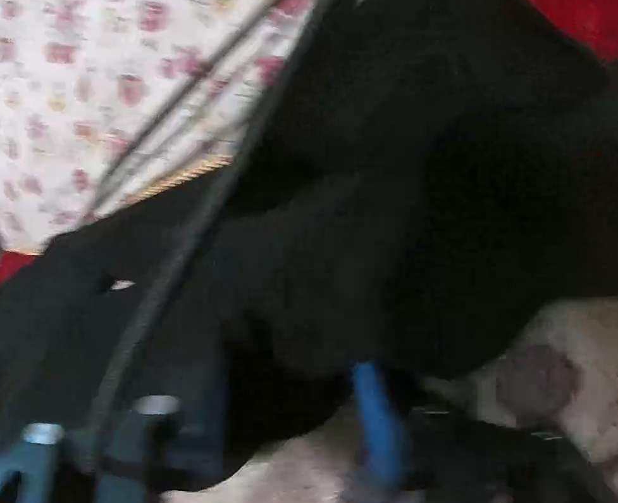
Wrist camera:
From where the picture was taken, the spot at pixel (x=112, y=176) is about 0.325m away.
Looking at the spot at pixel (x=532, y=389) and the spot at pixel (x=21, y=2), what sits nearer the lens is the spot at pixel (x=532, y=389).
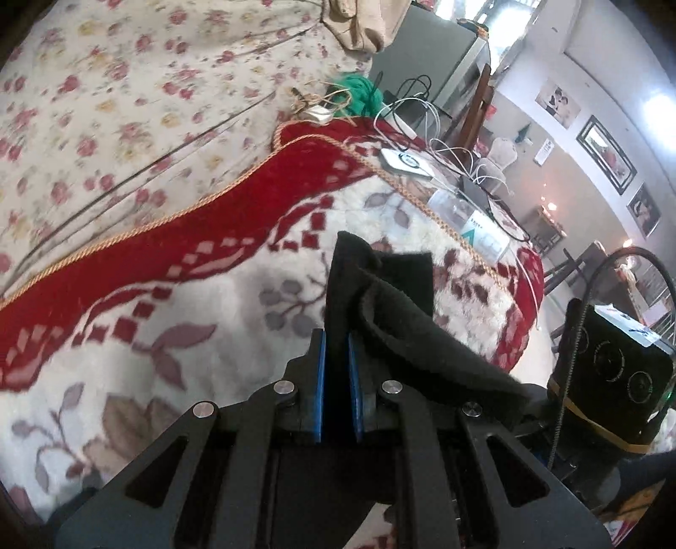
From where the picture was taken, the power bank located at (x=408, y=163) is about 0.409m away.
Looking at the spot at pixel (x=287, y=443) and the spot at pixel (x=120, y=376), what sits nearer the lens is the spot at pixel (x=287, y=443).
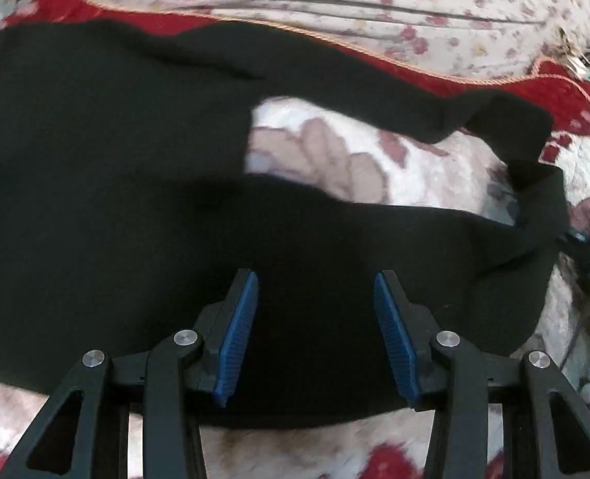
From where the picture was taken, the spot at pixel (x=483, y=203) is about 0.238m away.
Looking at the black pants located at (x=85, y=201) and the plush flowered blanket located at (x=448, y=175), what sits nearer the lens is the black pants.
